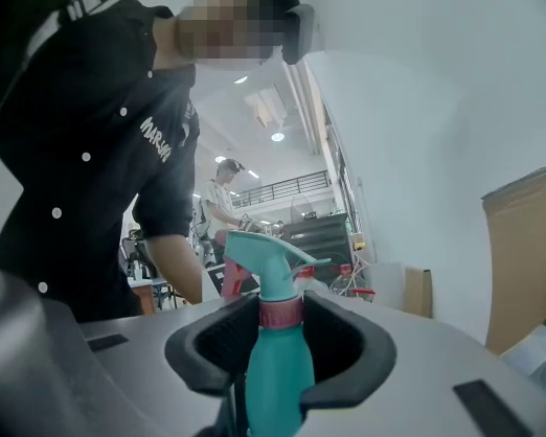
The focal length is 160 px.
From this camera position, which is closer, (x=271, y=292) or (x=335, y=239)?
(x=271, y=292)

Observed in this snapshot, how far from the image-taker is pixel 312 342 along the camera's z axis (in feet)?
0.282

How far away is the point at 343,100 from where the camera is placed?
1.134m

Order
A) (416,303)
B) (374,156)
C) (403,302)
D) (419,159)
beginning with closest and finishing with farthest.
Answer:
1. (419,159)
2. (416,303)
3. (403,302)
4. (374,156)

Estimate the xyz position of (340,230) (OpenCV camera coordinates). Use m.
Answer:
(0.474, 0.088, 1.060)

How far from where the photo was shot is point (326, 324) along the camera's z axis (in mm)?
73

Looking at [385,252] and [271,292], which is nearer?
[271,292]

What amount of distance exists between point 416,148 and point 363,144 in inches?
27.54

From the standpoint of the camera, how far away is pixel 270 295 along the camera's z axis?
95 millimetres

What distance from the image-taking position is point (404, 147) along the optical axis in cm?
51.3

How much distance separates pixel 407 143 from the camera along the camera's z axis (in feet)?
1.573

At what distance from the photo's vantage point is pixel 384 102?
1.753ft

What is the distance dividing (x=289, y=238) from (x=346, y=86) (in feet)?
4.208

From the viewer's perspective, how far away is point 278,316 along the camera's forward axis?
0.090 metres

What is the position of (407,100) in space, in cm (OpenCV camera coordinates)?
(47.9, -42.4, 37.2)

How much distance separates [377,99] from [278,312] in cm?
97.3

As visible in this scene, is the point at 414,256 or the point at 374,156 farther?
the point at 374,156

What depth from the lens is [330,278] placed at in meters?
0.996

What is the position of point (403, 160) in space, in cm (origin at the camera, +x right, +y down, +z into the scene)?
(57.8, -25.7, 55.2)

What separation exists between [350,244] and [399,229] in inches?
13.80

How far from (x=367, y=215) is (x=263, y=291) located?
5.399 feet

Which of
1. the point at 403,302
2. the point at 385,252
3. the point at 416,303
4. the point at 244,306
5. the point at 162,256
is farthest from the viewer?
the point at 385,252

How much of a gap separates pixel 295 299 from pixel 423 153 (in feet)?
2.156
